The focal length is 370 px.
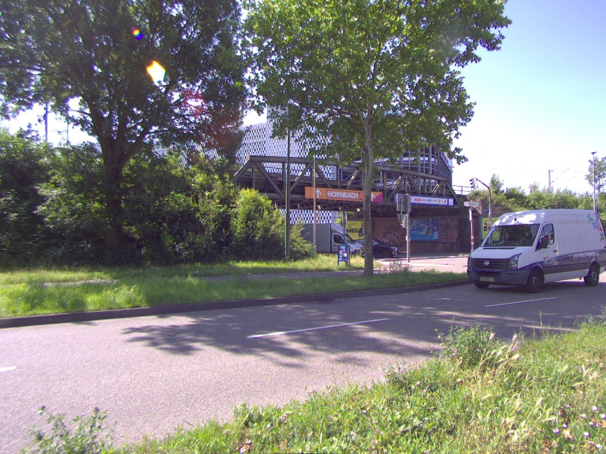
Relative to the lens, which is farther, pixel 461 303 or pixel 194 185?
pixel 194 185

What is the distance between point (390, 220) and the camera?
47.5 m

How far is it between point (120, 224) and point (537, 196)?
44479 millimetres

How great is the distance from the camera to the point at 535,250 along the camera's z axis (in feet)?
38.0

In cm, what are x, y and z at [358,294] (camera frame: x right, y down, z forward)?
(159, 188, 1071)

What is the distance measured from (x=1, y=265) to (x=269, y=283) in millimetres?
12575

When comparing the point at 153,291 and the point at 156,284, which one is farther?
the point at 156,284

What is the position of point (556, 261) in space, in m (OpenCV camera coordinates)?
(8.25, 1.10, 12.13)

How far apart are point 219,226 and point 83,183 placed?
27.0ft

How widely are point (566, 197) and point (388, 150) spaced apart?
42.5 metres

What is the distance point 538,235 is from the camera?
1283 centimetres

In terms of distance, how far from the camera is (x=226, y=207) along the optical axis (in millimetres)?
23711

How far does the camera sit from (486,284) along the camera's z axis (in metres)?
12.7

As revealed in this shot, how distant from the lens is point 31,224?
59.5 ft

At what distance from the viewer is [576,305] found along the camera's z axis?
27.6 feet

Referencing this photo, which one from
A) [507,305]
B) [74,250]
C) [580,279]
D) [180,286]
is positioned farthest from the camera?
[74,250]

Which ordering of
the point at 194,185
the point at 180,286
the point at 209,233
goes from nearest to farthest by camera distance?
the point at 180,286 → the point at 209,233 → the point at 194,185

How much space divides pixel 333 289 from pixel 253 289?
89.4 inches

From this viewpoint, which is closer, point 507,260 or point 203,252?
point 507,260

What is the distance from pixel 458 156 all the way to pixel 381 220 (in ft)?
108

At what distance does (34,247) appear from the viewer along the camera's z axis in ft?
57.5

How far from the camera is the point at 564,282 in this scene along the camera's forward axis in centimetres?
1329

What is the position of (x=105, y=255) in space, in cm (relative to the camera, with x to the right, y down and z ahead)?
(-970, 135, 1827)
